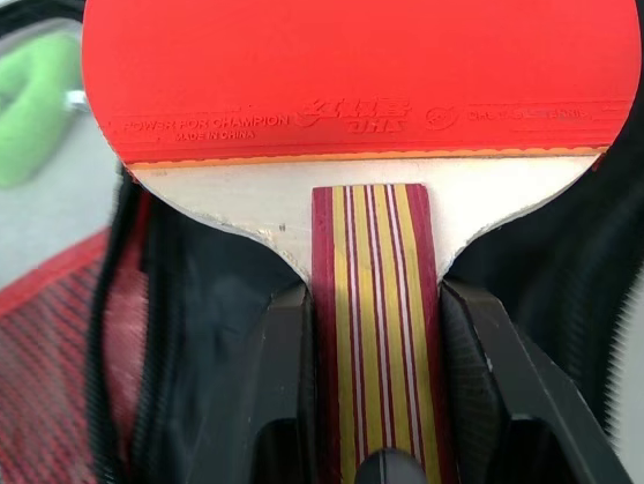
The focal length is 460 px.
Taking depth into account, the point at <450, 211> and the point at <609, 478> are 2.2 inches apart.
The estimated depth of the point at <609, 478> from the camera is 2.1 inches.
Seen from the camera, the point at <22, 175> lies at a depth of 7.9 inches.
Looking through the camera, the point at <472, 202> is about 3.8 inches away.
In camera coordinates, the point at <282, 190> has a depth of 4.0 inches.
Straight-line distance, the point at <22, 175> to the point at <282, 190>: 6.3 inches.
